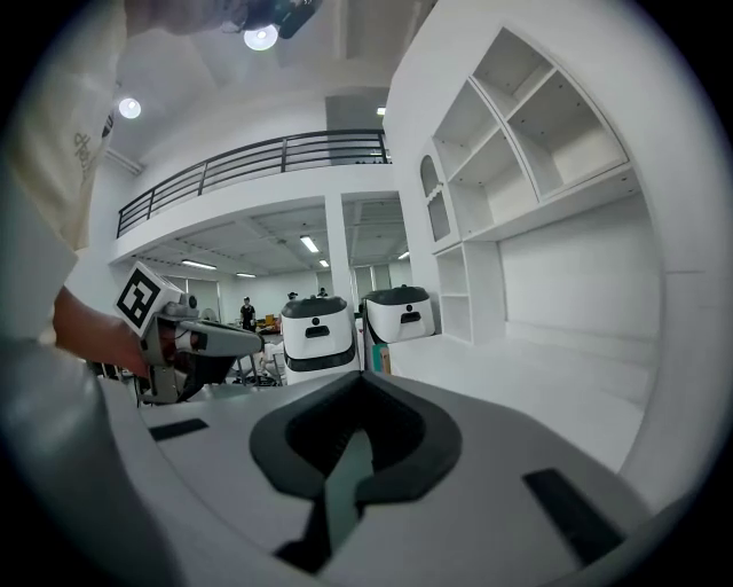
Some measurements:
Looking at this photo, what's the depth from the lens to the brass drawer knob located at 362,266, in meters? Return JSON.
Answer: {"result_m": null}
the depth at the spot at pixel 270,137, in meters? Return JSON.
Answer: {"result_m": 2.24}
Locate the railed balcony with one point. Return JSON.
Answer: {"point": [252, 166]}
